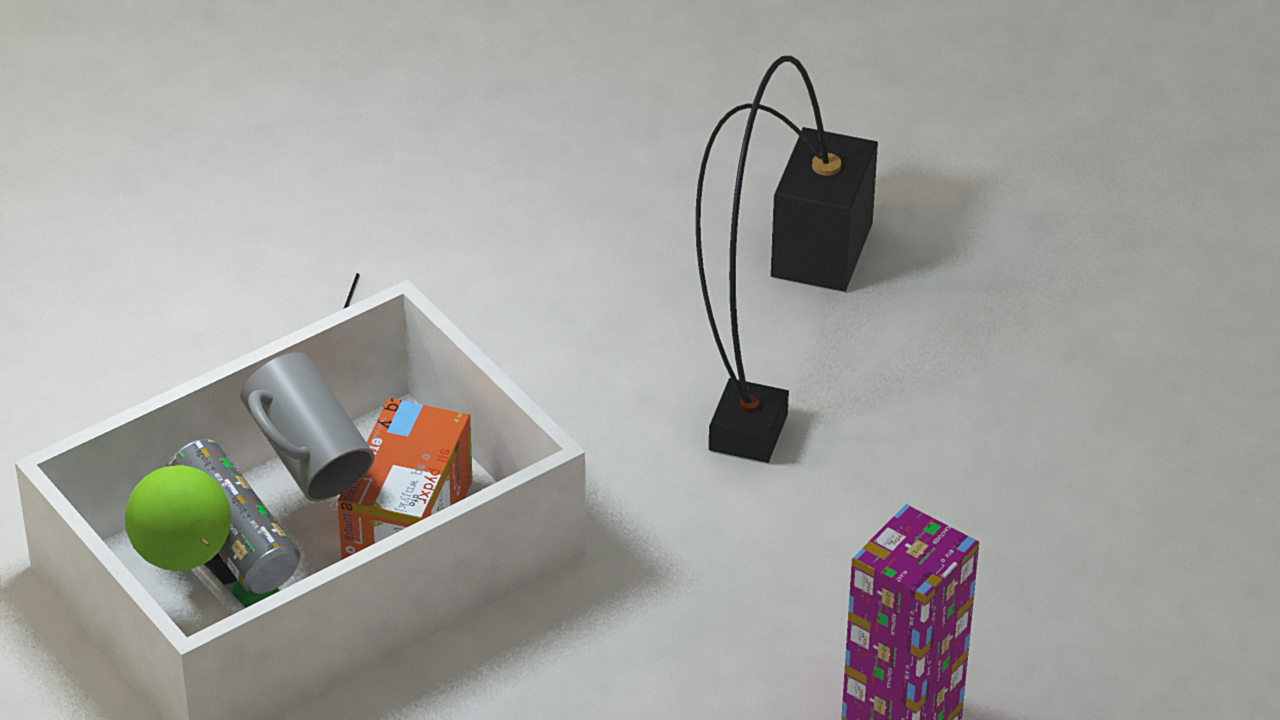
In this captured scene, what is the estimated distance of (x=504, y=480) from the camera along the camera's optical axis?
9.629 ft

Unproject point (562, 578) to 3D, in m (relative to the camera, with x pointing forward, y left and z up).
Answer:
(3.021, 0.064, -0.181)

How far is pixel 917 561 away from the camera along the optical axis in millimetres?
2756

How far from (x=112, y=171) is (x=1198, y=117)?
40.41 inches

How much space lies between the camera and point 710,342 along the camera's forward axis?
10.613 feet

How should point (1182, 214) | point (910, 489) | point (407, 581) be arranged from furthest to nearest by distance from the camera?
1. point (1182, 214)
2. point (910, 489)
3. point (407, 581)

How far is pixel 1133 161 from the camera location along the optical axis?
3.42 meters

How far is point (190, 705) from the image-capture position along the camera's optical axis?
9.302ft

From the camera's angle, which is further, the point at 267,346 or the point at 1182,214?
the point at 1182,214

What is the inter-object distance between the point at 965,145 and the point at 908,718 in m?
0.78

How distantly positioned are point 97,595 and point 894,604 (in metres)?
0.64

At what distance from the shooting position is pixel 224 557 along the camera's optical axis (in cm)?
293.3

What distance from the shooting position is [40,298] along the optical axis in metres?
3.27

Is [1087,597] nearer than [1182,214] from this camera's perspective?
Yes

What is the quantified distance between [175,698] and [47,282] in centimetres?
57.7

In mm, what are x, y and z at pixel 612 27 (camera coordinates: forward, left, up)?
(3569, 27, 325)

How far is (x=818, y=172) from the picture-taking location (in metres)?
3.25
